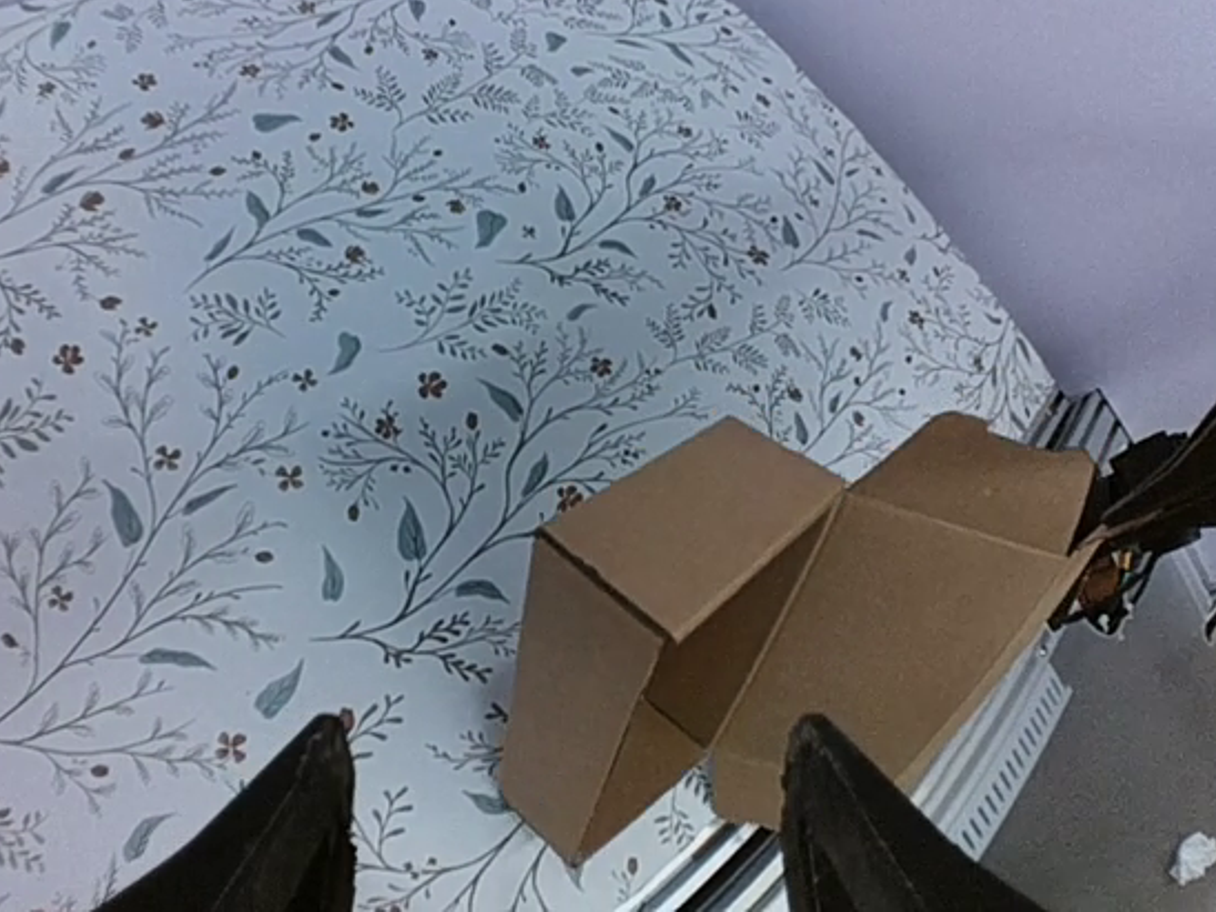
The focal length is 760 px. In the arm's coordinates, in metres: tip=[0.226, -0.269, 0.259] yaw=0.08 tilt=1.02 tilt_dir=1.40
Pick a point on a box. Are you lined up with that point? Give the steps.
Box: pixel (933, 544)
Where the gripper would land if lowered straight down: (355, 759)
Error right in the image ~ 0.160 m
Error up in the image ~ 0.065 m
Image right, in the arm's axes = (cos(yaw), sin(yaw)) = (cos(0.08), sin(0.08)) = (0.997, 0.080)
Image up, in the arm's axes = (-sin(yaw), cos(yaw)) = (-0.080, 0.997)
Move = error right * image right + error up * image up = 0.160 * (0.997, 0.080) + 0.065 * (-0.080, 0.997) = (0.154, 0.078) m
Target = tip + move = (0.226, -0.269) + (0.154, 0.078) = (0.380, -0.191) m
Distance to move = sqrt(0.154**2 + 0.078**2) = 0.173 m
Lined up (within 0.02 m)? 0.173 >= 0.02, so no
